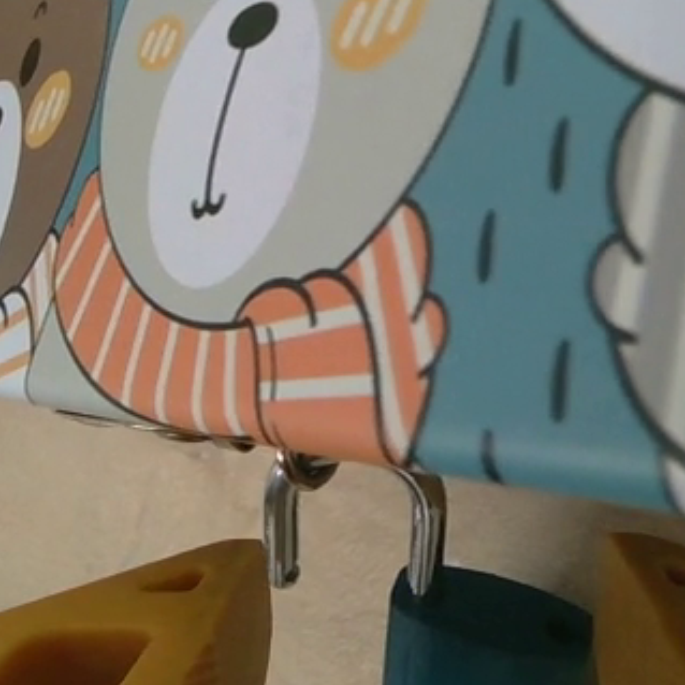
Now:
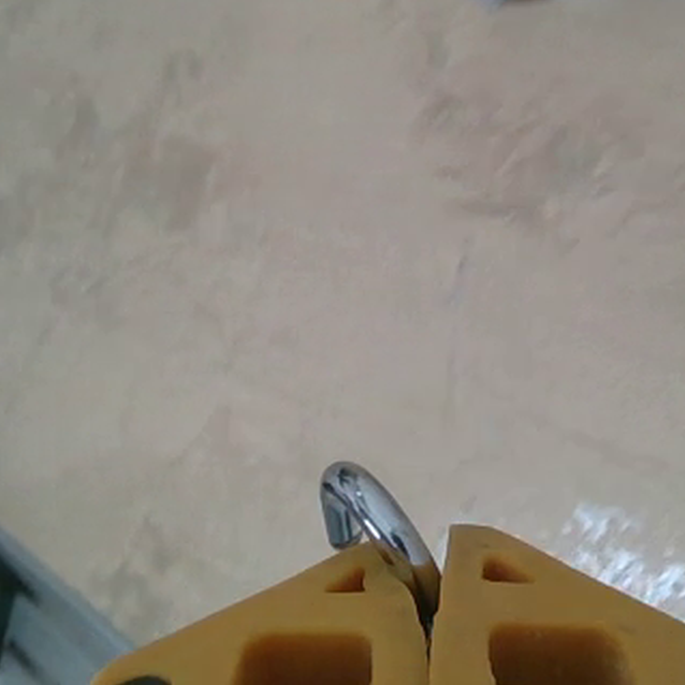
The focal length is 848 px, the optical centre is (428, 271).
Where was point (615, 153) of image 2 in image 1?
hidden
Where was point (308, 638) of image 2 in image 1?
on the gripper
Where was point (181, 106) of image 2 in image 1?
out of view
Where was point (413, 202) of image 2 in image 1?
hidden
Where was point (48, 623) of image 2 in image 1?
out of view
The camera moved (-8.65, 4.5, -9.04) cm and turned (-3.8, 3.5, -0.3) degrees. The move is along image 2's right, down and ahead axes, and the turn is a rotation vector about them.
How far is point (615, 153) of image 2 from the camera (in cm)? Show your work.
Match in image 1: hidden, so can't triangulate
Depth ≈ 24.9 cm
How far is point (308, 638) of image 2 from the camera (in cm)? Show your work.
Match in image 1: it moves with the camera, so can't triangulate
Depth ≈ 7.3 cm
